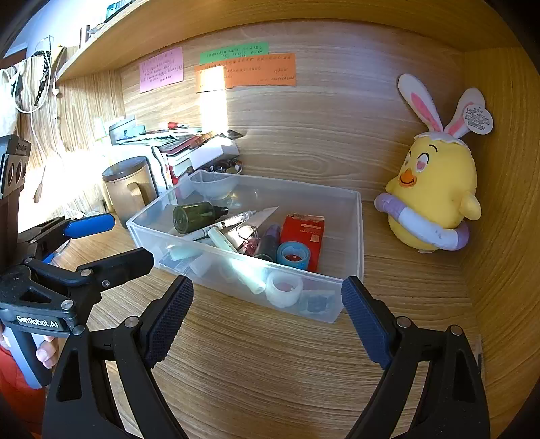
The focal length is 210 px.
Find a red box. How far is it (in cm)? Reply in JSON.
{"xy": [302, 232], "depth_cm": 27.0}
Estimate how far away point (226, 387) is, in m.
0.138
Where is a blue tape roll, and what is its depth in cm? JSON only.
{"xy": [292, 256], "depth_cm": 24.4}
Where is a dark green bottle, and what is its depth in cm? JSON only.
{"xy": [194, 216], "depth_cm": 27.3}
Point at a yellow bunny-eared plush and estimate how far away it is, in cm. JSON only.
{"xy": [433, 199], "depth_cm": 19.4}
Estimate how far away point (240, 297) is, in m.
0.217
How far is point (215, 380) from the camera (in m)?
0.143
